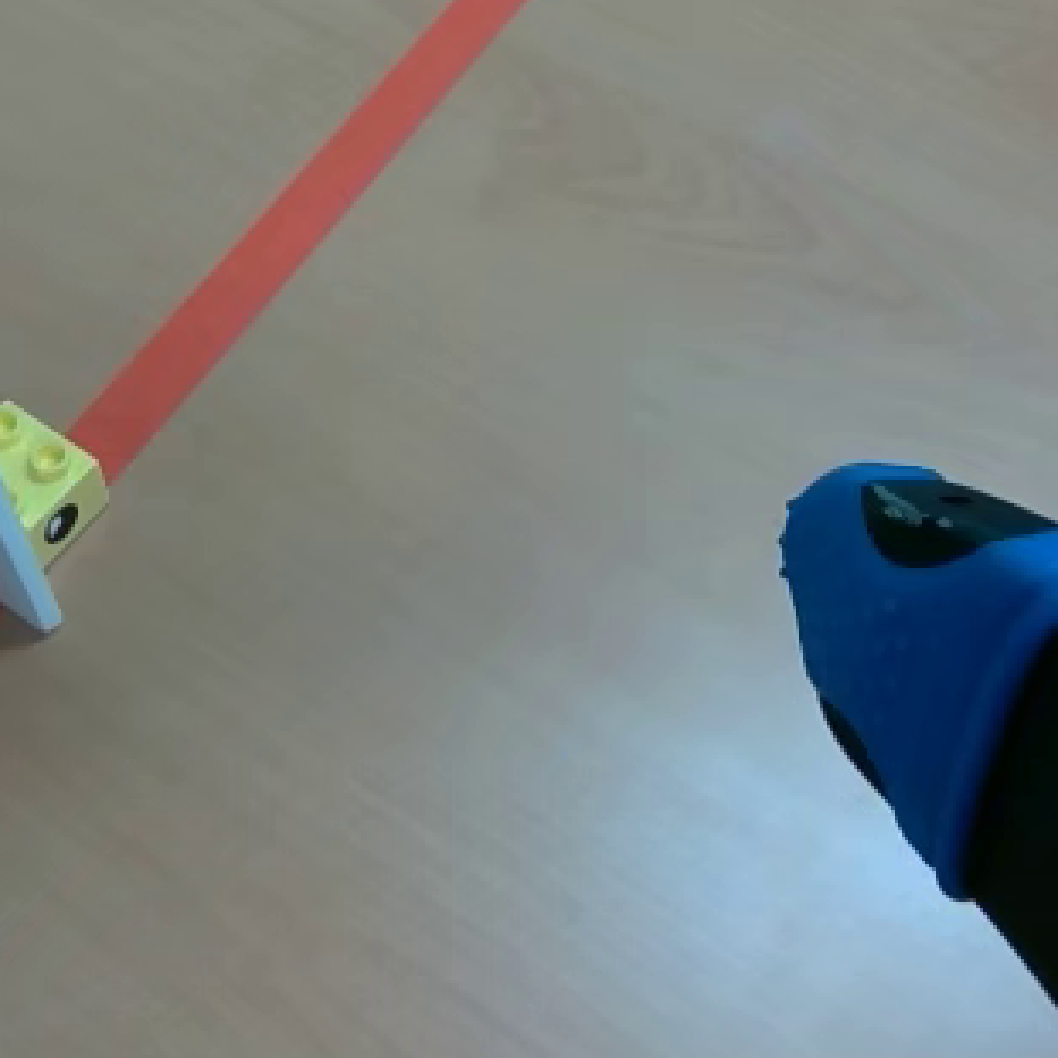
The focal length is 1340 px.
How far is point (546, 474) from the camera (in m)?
0.346
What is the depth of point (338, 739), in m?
0.312
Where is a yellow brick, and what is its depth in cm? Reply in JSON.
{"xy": [52, 477], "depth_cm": 32.4}
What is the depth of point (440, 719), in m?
0.314
